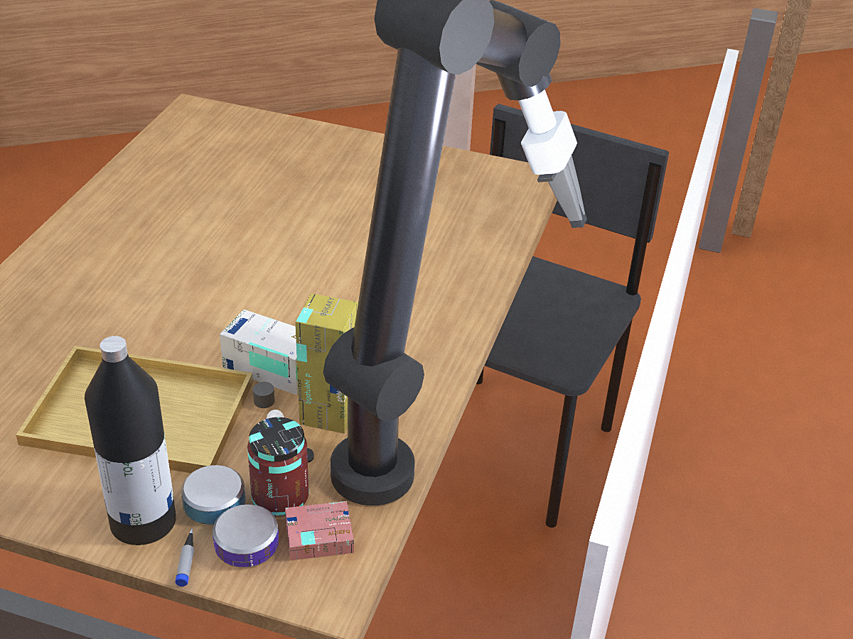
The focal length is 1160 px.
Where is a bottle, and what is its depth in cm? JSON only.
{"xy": [130, 446], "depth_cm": 142.7}
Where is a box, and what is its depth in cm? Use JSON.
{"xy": [261, 349], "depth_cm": 175.1}
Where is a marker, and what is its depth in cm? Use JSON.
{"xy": [185, 561], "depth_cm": 150.1}
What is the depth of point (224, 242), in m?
2.084
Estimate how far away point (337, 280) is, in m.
2.008
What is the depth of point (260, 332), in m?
1.778
